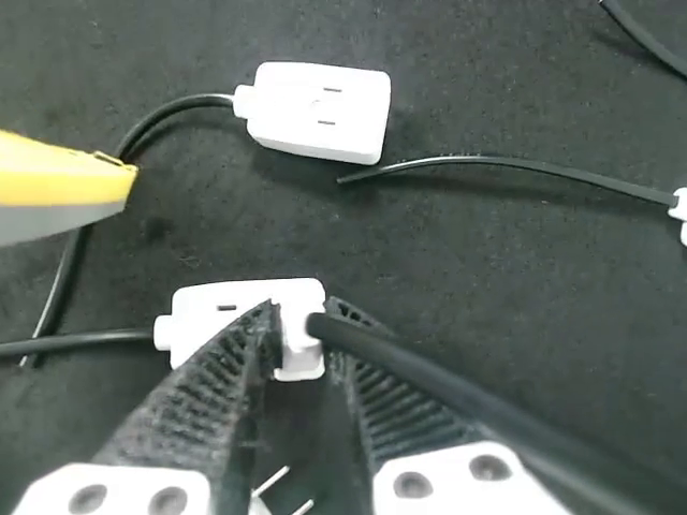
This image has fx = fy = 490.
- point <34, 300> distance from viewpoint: 0.170 m
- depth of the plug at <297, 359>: 0.128 m
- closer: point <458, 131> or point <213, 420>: point <213, 420>
